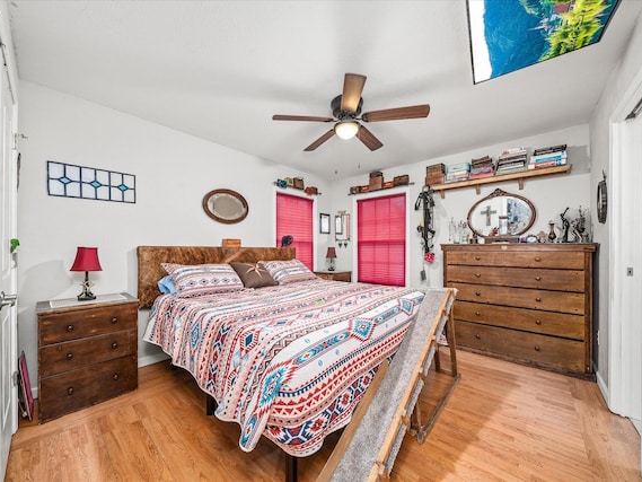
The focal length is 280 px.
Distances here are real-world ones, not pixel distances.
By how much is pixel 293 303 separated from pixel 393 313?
0.77 meters

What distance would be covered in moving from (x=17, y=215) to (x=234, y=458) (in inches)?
96.1

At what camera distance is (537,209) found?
3.35 meters

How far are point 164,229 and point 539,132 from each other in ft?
14.3

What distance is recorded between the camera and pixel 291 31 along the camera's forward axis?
168cm

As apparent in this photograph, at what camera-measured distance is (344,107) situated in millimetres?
2092

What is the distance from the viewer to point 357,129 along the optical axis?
2.30 meters

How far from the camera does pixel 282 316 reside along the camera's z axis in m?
1.83

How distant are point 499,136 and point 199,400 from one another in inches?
161

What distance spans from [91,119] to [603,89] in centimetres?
445

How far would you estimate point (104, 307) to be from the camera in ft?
6.93

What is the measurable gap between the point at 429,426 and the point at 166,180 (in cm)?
329

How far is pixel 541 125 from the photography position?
3.08 meters

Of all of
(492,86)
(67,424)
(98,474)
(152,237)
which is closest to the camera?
(98,474)

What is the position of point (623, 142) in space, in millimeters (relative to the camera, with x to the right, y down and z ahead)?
(2187, -713, 2118)

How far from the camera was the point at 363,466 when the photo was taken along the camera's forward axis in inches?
50.7

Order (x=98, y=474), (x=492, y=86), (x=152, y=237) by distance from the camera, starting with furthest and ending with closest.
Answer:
(x=152, y=237), (x=492, y=86), (x=98, y=474)

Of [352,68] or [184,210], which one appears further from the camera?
[184,210]

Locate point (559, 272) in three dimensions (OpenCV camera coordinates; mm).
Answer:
(2300, 306, 2804)

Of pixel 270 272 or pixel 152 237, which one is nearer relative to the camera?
pixel 152 237

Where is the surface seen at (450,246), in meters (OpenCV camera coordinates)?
(1.55, 0.07, 3.42)

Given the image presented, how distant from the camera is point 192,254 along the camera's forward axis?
3.11 meters

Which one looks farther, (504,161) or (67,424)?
(504,161)
